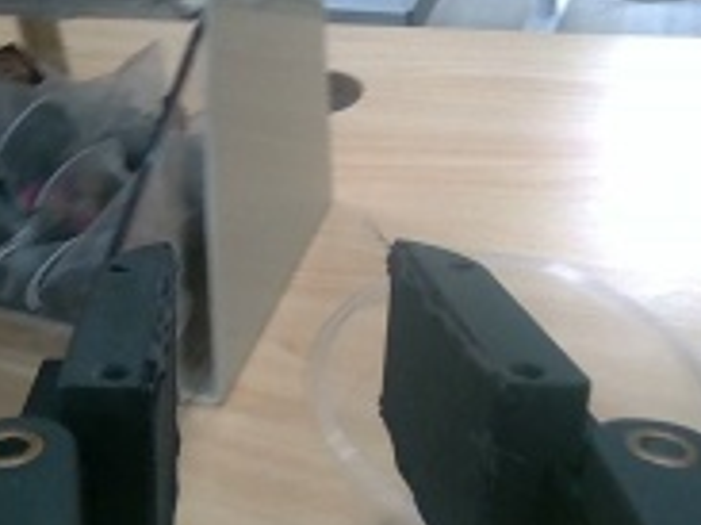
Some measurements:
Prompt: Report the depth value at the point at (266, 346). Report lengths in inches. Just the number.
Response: 11.7

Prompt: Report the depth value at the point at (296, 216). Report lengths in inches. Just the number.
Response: 12.6

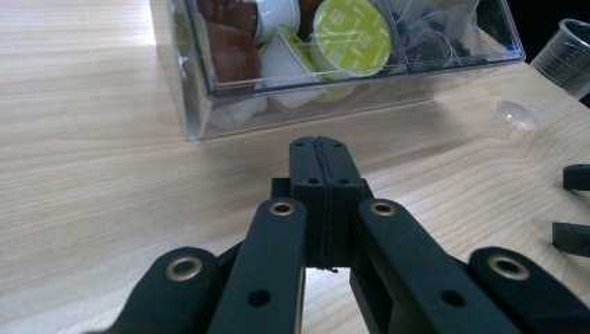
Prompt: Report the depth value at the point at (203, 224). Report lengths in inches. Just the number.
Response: 7.4

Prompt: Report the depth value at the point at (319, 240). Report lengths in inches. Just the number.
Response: 3.5

